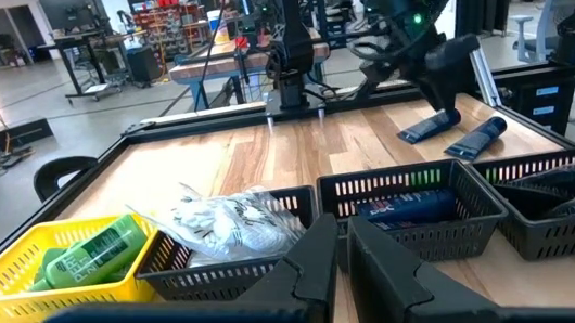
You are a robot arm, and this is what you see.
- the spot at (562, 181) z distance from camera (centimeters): 29.5
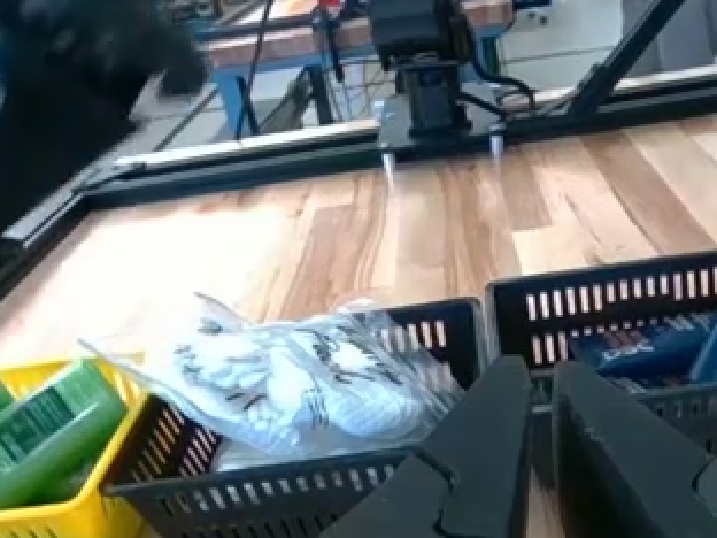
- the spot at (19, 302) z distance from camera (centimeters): 63.8
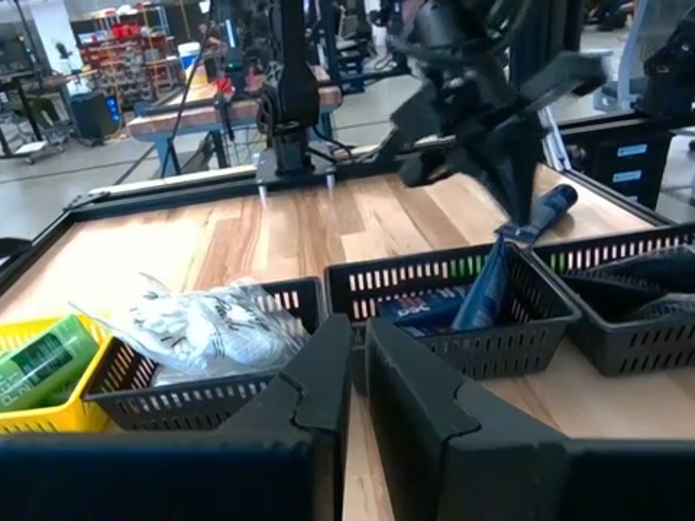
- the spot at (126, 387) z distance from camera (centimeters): 31.4
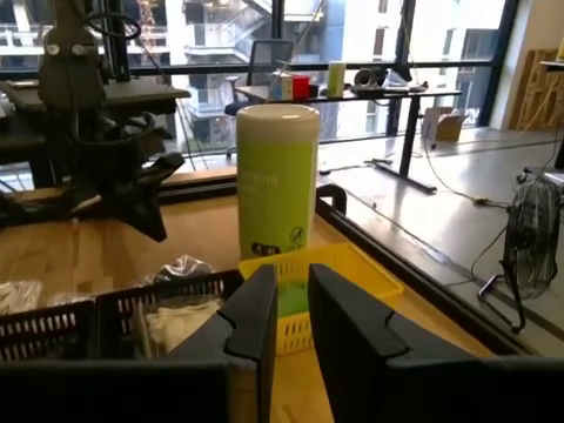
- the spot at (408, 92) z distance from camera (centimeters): 296.4
